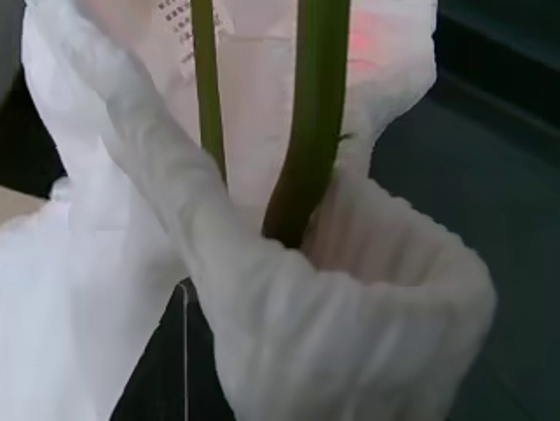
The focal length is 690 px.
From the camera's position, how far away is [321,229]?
7.6cm

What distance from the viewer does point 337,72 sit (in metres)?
0.07

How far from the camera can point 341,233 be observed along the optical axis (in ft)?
0.25

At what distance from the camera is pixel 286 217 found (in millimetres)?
77

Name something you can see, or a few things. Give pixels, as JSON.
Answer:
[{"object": "olive-gold wire hanger", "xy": [318, 34]}]
